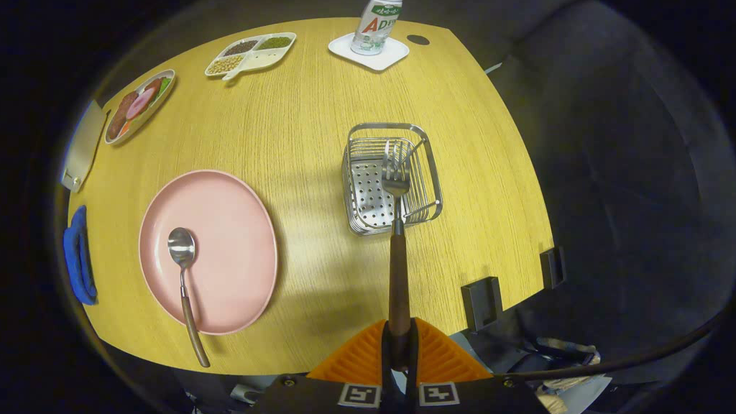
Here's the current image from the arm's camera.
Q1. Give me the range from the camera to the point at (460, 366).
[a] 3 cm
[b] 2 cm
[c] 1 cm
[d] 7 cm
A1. d

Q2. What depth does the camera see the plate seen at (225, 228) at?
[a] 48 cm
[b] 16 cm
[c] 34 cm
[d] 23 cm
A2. d

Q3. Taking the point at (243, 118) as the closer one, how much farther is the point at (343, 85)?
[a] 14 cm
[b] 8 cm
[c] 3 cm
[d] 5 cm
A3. d

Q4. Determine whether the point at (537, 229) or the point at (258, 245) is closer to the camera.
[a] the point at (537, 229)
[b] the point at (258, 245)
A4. b

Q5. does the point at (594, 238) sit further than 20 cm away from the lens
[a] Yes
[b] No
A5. a

